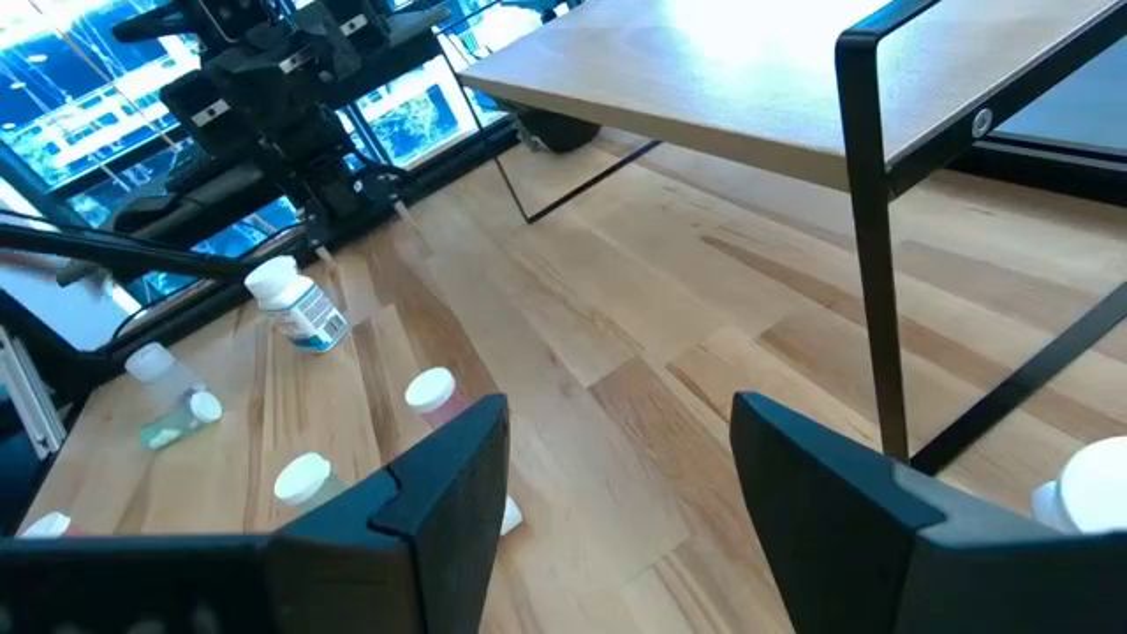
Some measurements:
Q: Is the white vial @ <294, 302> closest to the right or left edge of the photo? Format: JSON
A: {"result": "left"}
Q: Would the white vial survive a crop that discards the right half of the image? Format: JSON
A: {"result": "yes"}
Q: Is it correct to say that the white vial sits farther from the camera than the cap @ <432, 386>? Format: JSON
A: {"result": "yes"}
